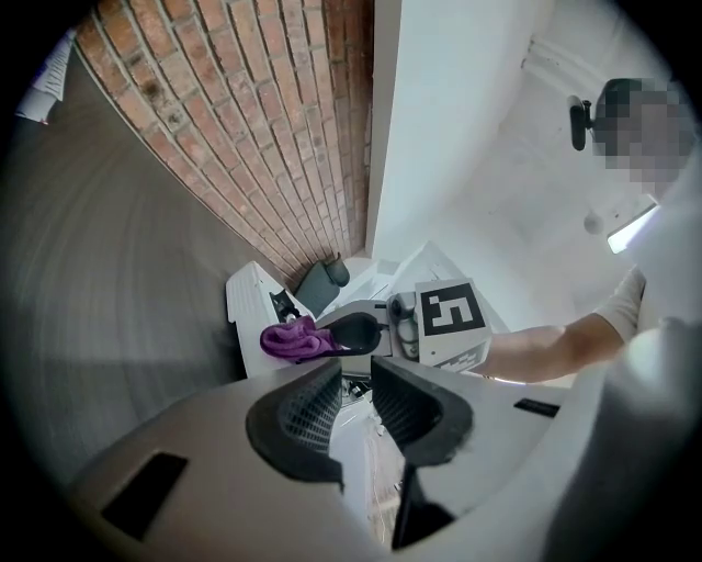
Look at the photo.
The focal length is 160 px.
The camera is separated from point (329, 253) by one hundred twenty-six centimetres.
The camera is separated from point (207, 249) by thirty centimetres.
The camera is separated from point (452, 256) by one hundred seventy centimetres.
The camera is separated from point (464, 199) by one hundred ninety-six centimetres.
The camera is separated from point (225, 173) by thirty-eight centimetres.
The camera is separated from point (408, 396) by seven centimetres.
